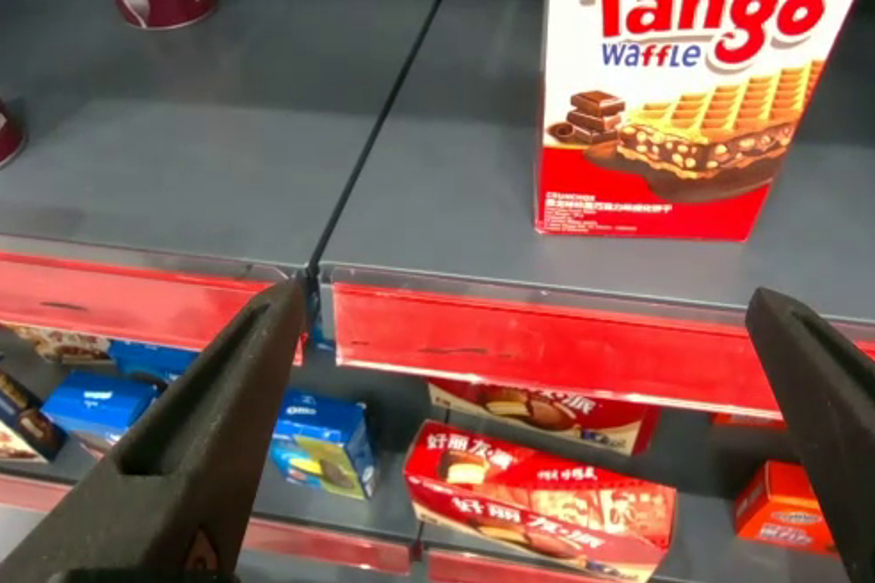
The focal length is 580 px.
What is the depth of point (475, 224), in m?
0.28
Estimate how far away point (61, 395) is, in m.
0.56
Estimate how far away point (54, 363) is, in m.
0.72
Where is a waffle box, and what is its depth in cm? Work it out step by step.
Location: (678, 82)
Opposite edges: (543, 119), (799, 119)
Apparent size = 799 − 543 = 256 px
Real size ≈ 9.7 cm
Distance = focal length × real size ÷ apparent size = 580 × 9.7 ÷ 256 = 22.0 cm
